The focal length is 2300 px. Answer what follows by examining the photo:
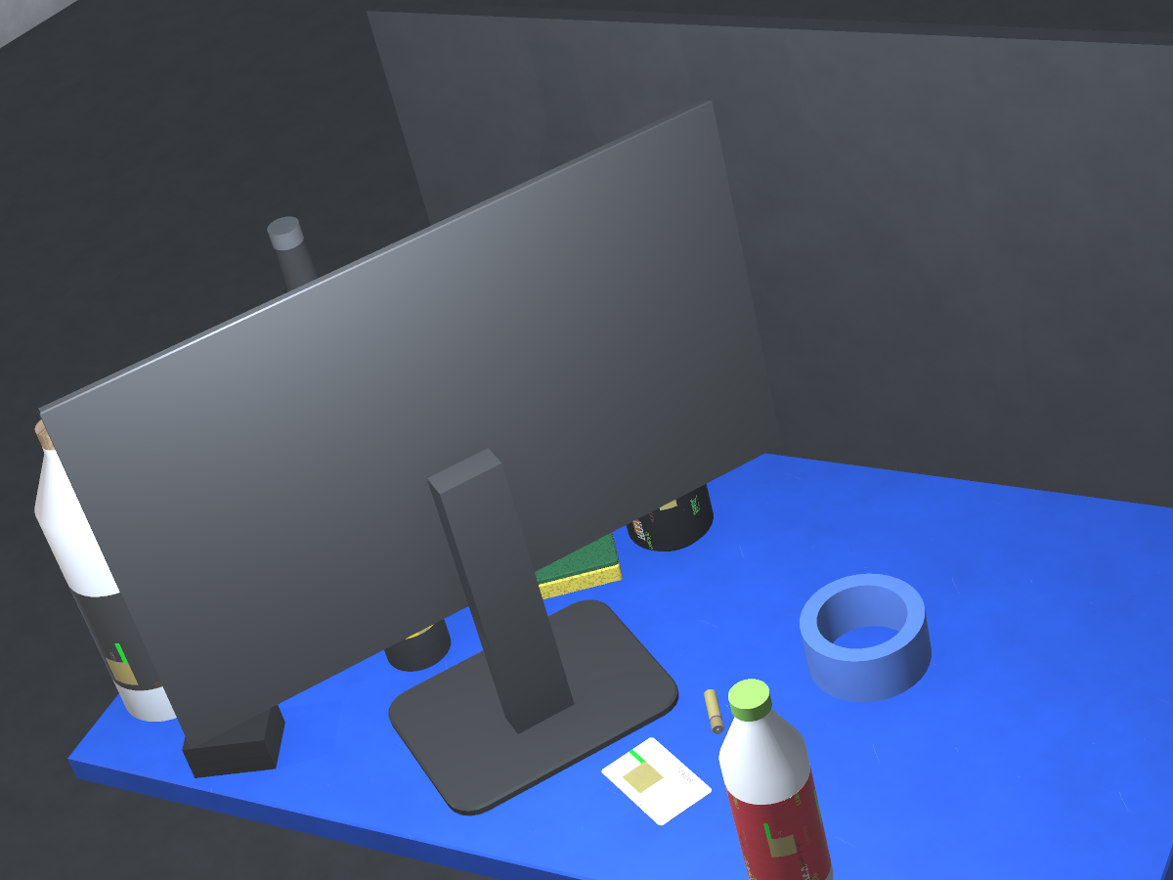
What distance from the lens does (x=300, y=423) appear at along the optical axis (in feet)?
5.65

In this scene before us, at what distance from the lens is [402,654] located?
2039mm

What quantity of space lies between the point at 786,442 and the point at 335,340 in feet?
2.93

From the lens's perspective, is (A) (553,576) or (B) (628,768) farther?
(A) (553,576)

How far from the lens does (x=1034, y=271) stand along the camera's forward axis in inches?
86.63

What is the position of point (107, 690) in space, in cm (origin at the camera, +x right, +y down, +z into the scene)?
(-72.3, 37.8, 346.6)

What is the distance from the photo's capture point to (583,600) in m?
2.06

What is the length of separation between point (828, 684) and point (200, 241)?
108.65 inches

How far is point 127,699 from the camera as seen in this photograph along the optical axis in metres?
2.06

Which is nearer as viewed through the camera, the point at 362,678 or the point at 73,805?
the point at 362,678

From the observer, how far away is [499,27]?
2292mm

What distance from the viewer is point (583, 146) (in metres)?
2.35

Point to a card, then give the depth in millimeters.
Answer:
(656, 781), 1884 millimeters

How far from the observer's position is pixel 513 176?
241.5 cm

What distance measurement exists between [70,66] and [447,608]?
357.1cm

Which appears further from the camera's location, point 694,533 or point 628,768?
point 694,533

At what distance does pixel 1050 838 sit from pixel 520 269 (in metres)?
0.59

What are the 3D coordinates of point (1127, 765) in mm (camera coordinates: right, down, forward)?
(422, 254, 1794)
